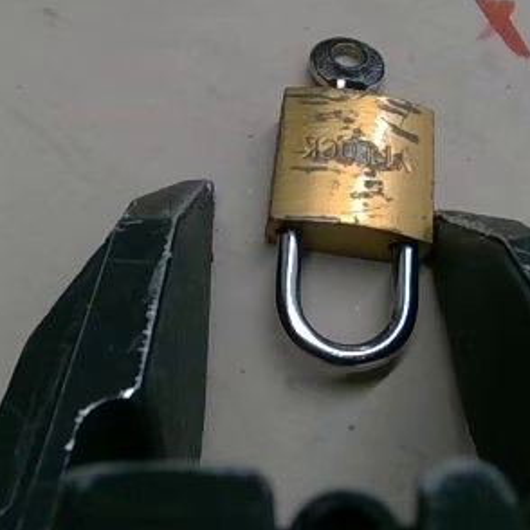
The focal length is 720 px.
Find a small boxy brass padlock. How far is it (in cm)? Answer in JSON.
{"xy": [352, 193], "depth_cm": 10.0}
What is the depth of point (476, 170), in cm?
11.6
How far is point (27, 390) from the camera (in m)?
0.064
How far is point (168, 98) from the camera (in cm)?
11.7
